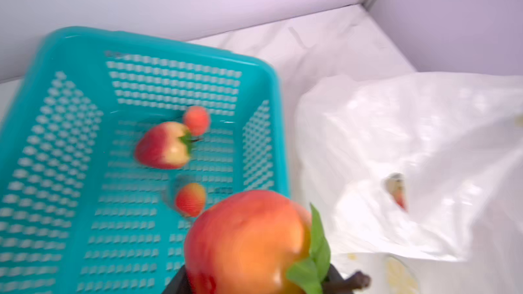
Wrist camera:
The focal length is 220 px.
Facing the same way as the lens, would the lemon slice at (404, 286) be off to your right or left?

right

If the image were wrongly displayed as its mirror image, which way would one look from the red-yellow strawberry at (191, 195) to find the lemon slice at (404, 286), right or left?

left

